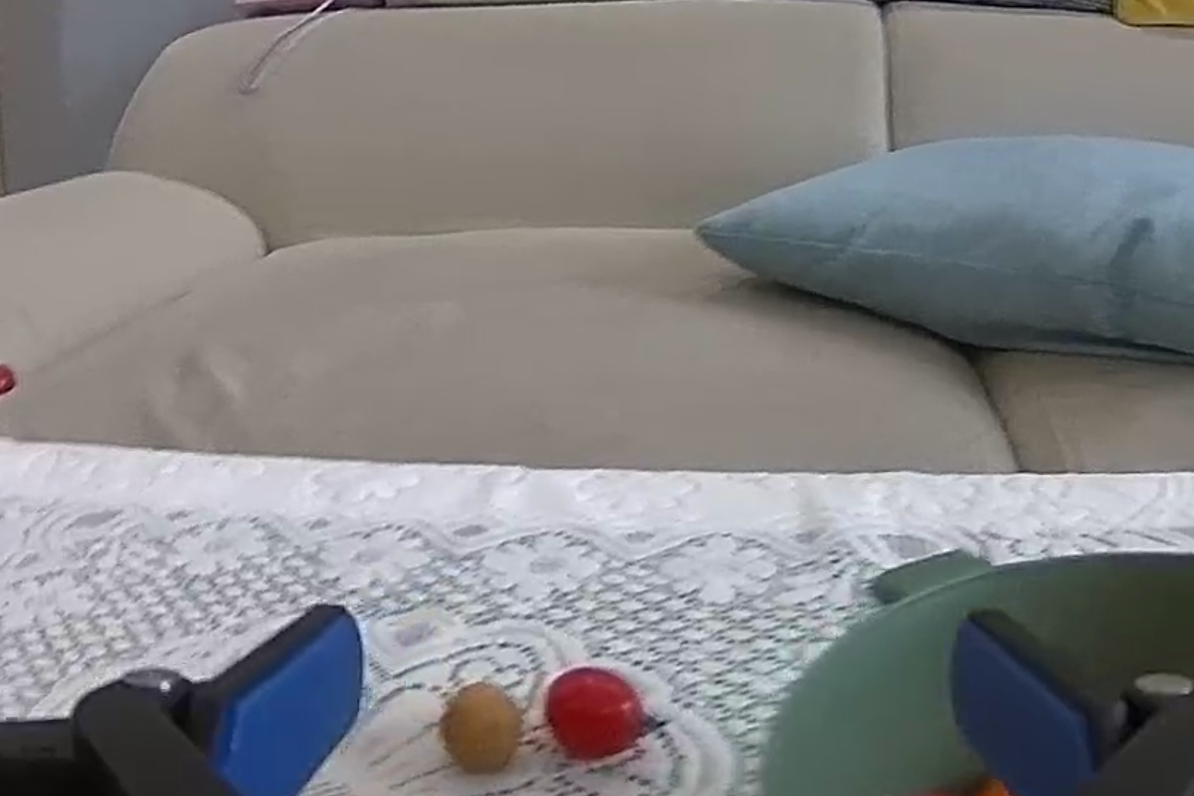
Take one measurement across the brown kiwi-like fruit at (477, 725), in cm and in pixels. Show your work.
Actual size: about 2.7 cm
Edge pixels: (449, 697), (511, 759)
Size in pixels = sqrt((511 - 449)^2 + (759 - 697)^2) = 88 px
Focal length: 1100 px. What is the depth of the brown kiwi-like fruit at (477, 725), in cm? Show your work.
Distance from the camera = focal length * actual size / size in pixels = 1100 * 2.7 / 88 = 33.8 cm
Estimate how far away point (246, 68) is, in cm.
129.5
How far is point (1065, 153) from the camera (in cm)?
77.2
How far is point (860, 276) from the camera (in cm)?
77.3
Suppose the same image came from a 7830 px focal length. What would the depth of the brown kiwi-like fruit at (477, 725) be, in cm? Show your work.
Distance from the camera = focal length * actual size / size in pixels = 7830 * 2.7 / 88 = 240.2 cm
